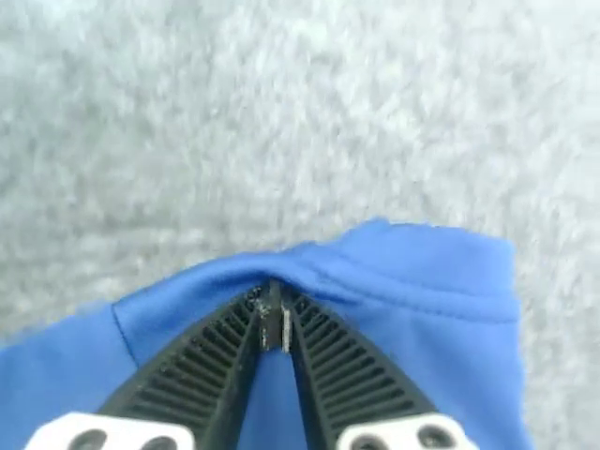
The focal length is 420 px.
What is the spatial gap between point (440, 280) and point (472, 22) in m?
0.121

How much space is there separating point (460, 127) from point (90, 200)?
0.138 metres

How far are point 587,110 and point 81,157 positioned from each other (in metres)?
0.223

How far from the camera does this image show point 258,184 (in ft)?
0.439

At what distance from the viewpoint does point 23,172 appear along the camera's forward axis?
0.110 metres

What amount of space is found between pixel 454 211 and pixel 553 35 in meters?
0.117

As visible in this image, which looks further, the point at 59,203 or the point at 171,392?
the point at 59,203

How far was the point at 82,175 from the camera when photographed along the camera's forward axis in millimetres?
115

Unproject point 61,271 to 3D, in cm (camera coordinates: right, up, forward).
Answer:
(-6.4, -1.2, 11.0)

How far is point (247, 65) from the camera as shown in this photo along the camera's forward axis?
5.46 inches

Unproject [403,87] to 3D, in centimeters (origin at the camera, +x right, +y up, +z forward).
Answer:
(3.6, 5.3, 16.4)

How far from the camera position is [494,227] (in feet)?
0.560

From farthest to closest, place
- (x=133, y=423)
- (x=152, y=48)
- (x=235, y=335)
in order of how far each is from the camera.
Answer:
(x=152, y=48), (x=235, y=335), (x=133, y=423)

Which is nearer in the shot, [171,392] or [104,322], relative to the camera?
[171,392]

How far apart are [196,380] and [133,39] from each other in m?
0.099

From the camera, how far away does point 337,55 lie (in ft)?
0.504

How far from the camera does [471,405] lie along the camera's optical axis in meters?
0.129

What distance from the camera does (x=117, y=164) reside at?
0.390 feet

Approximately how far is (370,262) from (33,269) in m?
0.093

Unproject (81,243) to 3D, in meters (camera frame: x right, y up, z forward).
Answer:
(-0.061, -0.005, 0.112)

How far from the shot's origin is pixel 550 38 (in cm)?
20.6

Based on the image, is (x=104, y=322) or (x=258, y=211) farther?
(x=258, y=211)

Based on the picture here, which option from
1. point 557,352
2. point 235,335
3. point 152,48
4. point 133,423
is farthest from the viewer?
point 557,352
